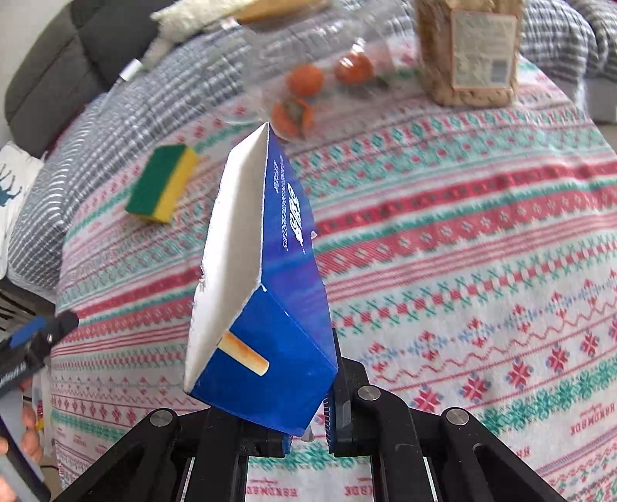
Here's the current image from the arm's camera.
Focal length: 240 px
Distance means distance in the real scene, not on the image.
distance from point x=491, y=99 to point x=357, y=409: 25.4 centimetres
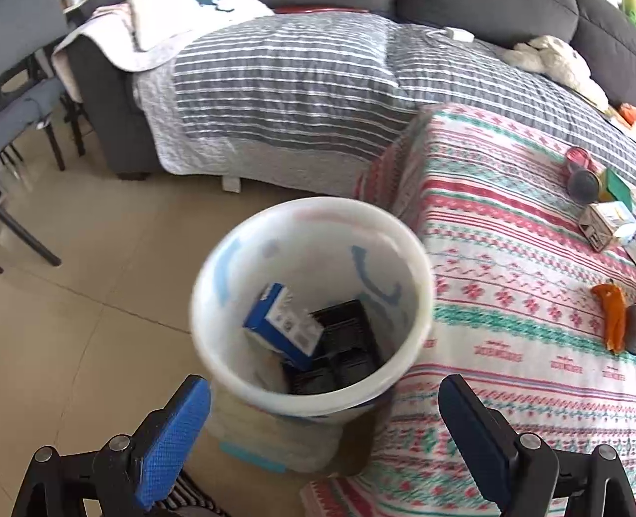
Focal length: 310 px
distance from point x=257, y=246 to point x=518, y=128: 42.6 centimetres
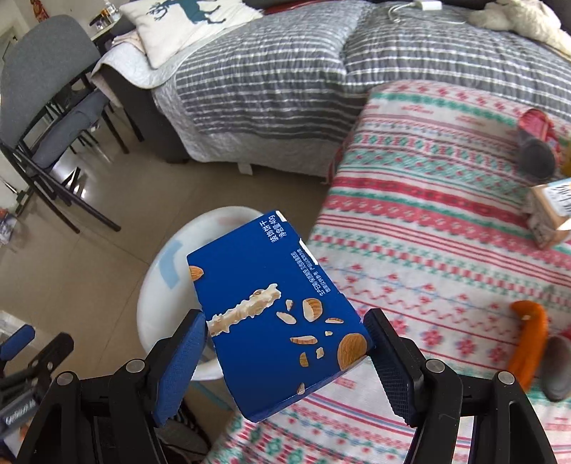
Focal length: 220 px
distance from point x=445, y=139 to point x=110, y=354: 91.2 centimetres
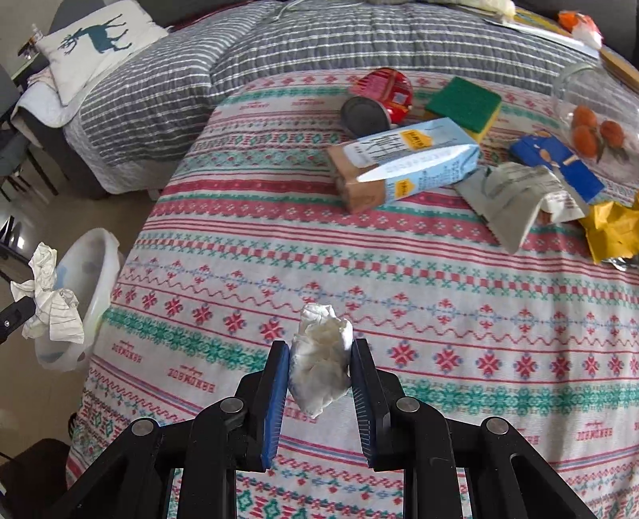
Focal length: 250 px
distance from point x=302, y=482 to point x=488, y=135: 32.4 centimetres
